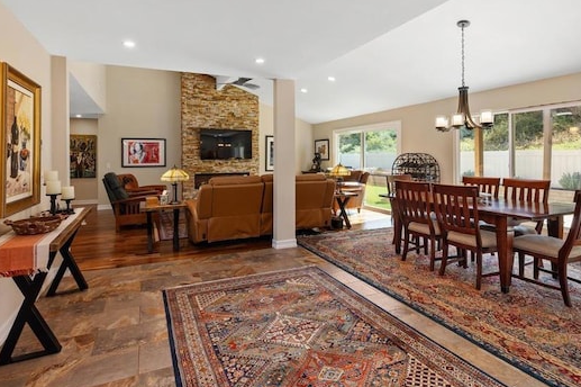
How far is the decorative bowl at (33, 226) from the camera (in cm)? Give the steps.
Edges: (6, 225), (62, 218)
Actual size ~ 37.1 cm
Size in the image = sqrt((62 - 6)**2 + (225 - 218)**2) = 56 px
Focal length ~ 310 px
Depth = focal length * actual size / size in the image = 310 * 37.1 / 56 = 205.4 cm
